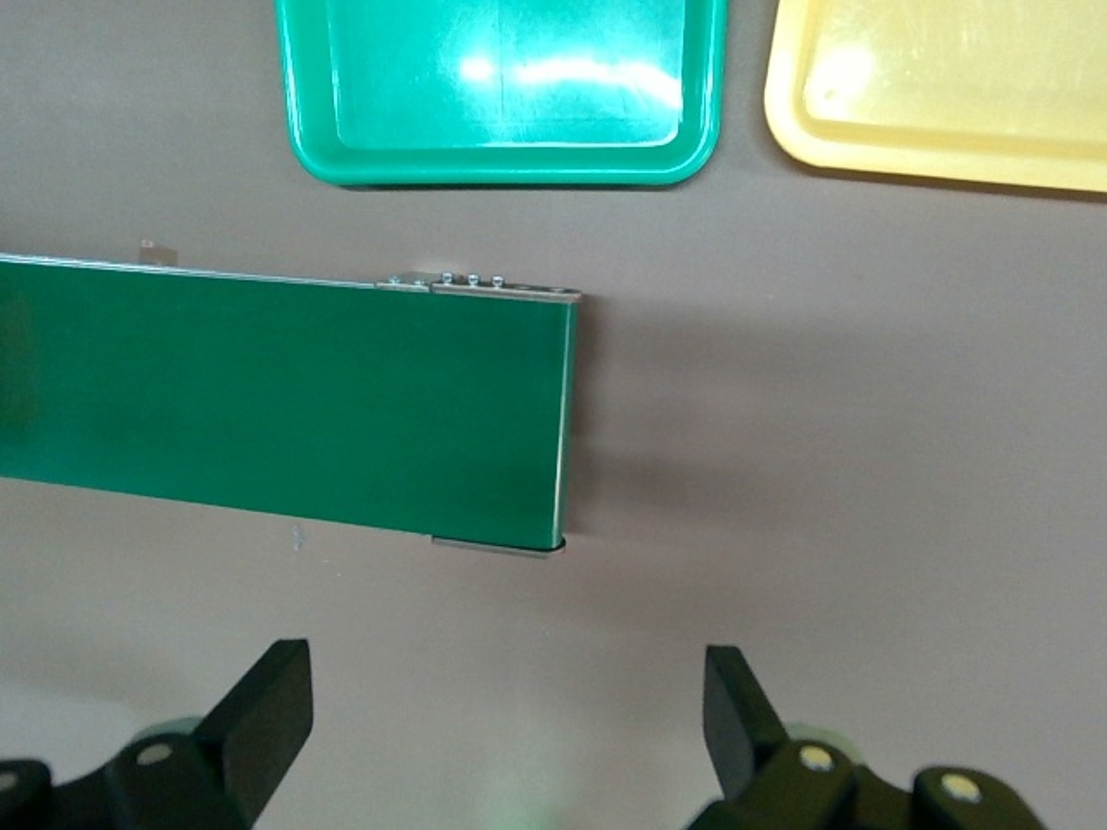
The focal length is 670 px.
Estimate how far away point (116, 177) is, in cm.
45.3
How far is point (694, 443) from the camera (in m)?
0.444
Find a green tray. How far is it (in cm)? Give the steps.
Pixel: (405, 90)
Edge pixels: (286, 92), (720, 92)
Apparent size = 720 - 286 = 434 px
Real size ≈ 25.2 cm
Depth = focal length * real size / apparent size = 670 * 25.2 / 434 = 38.9 cm
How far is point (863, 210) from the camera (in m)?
0.384
